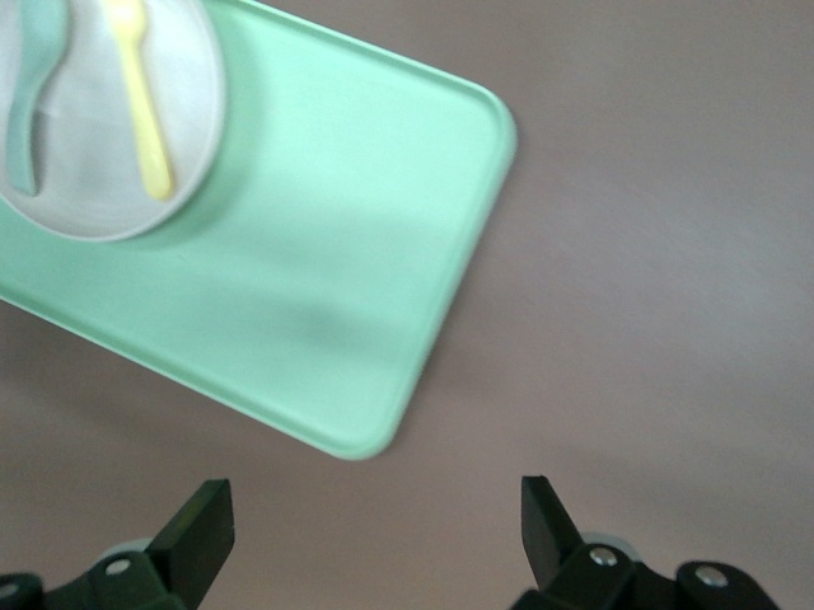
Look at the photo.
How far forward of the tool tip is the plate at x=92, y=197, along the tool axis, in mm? The plate at x=92, y=197 is 207 mm ahead.
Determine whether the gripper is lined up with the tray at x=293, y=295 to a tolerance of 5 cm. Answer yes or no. No
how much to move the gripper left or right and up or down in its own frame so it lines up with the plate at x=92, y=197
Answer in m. The sideways and vertical offset from the gripper's axis to the plate at x=92, y=197 is 0.218 m to the left and 0.116 m up.
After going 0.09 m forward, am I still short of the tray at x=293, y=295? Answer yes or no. Yes
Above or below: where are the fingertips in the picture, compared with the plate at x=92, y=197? The fingertips appear below the plate at x=92, y=197 in the picture.
